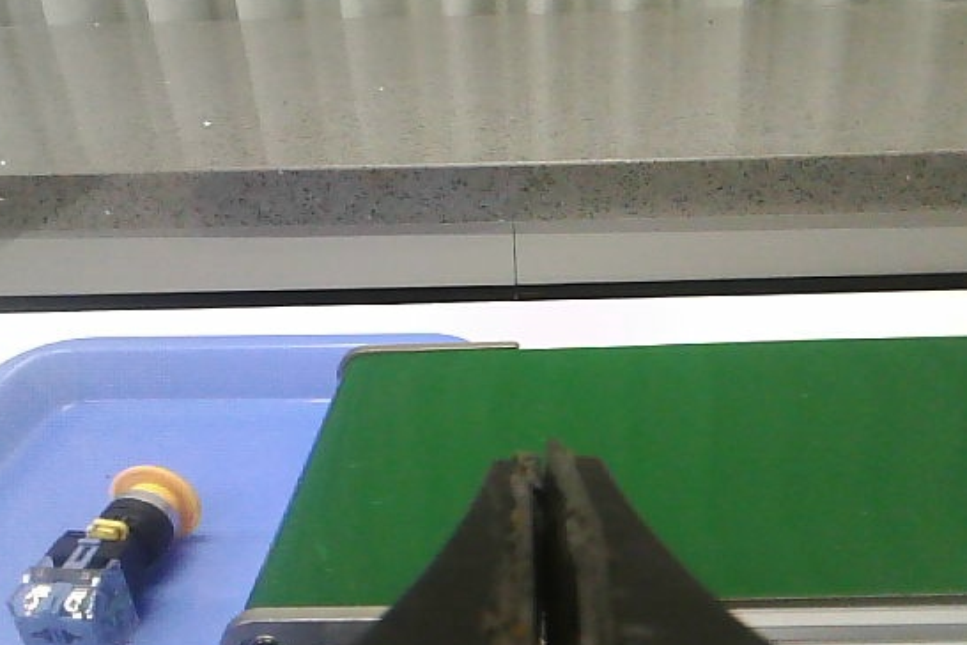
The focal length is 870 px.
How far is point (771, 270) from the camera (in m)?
0.575
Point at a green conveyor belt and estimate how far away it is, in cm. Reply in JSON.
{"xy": [716, 463], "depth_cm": 30.6}
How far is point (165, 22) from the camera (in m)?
1.011
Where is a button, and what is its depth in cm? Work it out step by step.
Pixel: (105, 551)
Edges: (57, 538), (143, 590)
Apparent size = √((143 - 57)² + (590 - 538)²) = 100 px
Real size ≈ 3.7 cm
Depth = focal length × real size / apparent size = 870 × 3.7 / 100 = 32.2 cm
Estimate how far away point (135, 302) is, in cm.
59.0
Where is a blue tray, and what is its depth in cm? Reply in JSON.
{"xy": [183, 427], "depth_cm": 45.5}
